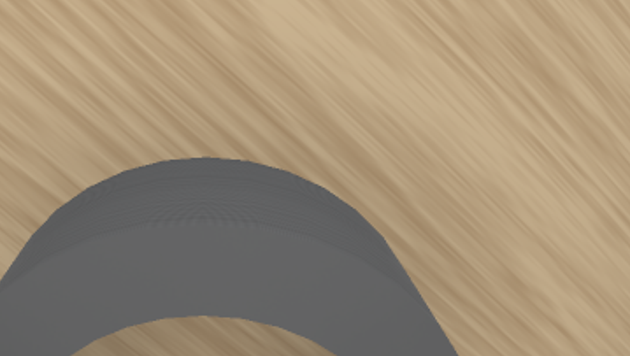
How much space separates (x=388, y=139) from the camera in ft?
0.563

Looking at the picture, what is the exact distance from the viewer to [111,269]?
0.398ft

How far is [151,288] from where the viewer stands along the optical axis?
0.404ft

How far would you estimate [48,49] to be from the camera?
157 millimetres

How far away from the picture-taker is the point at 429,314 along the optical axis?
13.2 cm

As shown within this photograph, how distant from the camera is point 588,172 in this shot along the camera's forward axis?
18.1 cm

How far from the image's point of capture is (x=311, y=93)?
167mm
